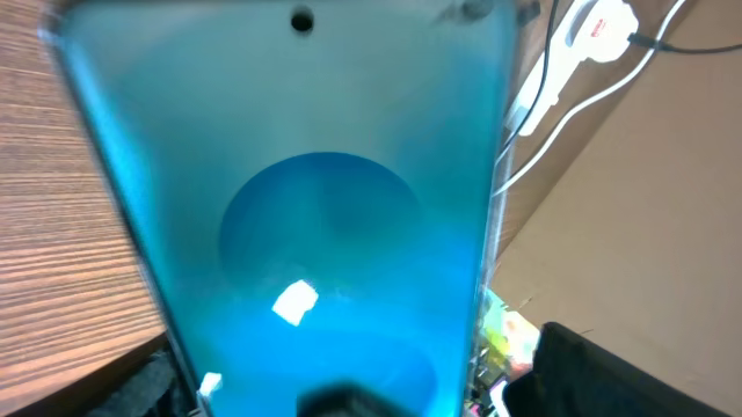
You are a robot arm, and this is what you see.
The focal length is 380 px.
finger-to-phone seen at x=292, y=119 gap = 5.9 cm.
